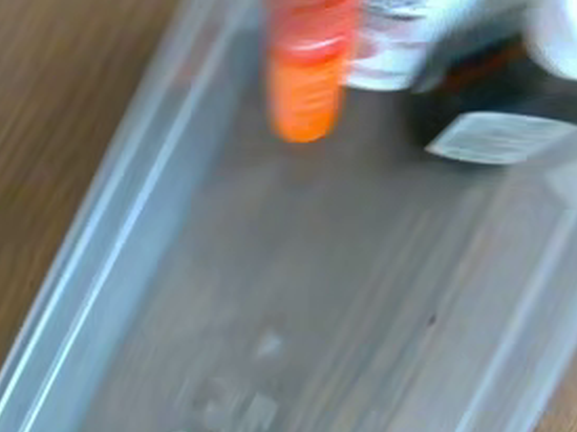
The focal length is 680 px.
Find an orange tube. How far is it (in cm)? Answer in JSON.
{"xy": [309, 1], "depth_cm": 16.7}
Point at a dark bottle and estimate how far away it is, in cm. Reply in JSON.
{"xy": [519, 91], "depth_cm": 20.1}
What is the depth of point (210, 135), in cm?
28.9
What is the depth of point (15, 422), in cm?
29.7
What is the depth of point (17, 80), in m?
0.298
